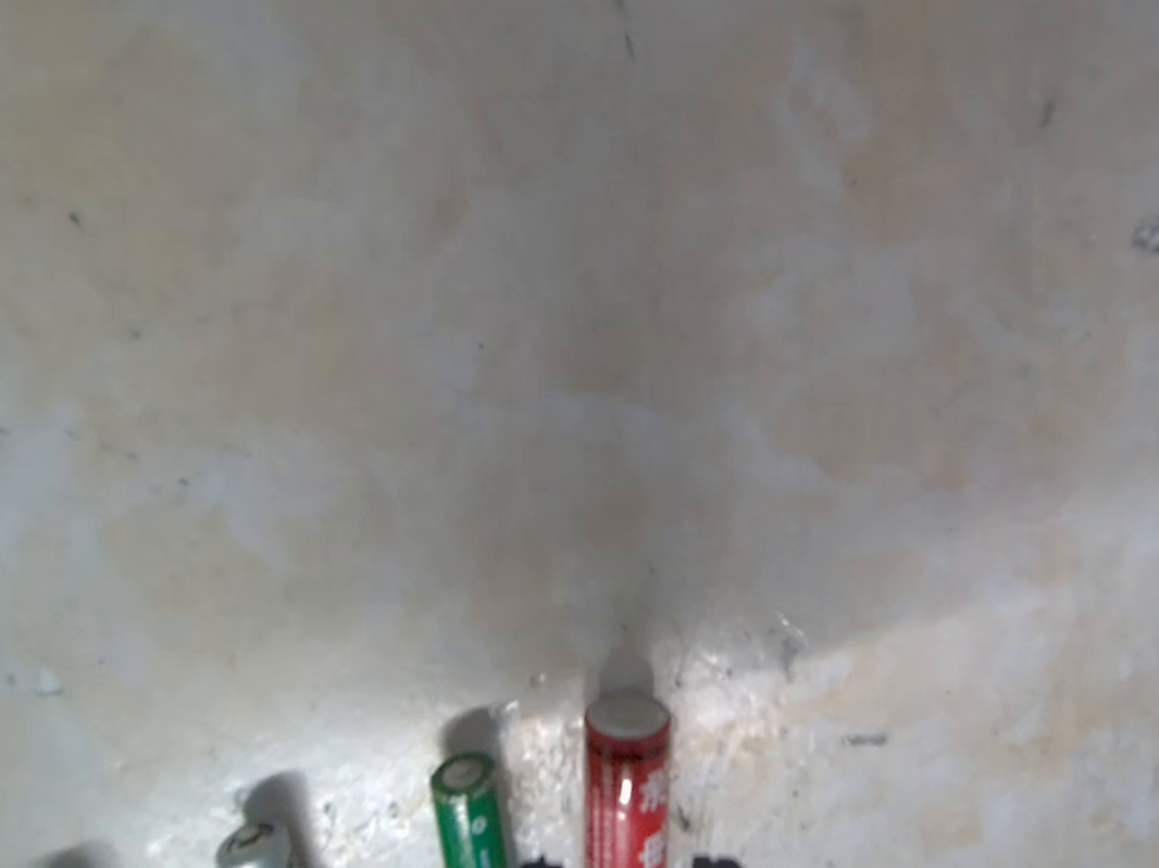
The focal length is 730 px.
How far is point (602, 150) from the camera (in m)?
0.099
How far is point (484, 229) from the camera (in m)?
0.099
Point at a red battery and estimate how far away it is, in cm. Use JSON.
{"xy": [628, 721], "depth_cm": 11.0}
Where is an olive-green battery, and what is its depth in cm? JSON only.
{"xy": [462, 784], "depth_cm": 10.9}
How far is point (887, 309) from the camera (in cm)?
10.8
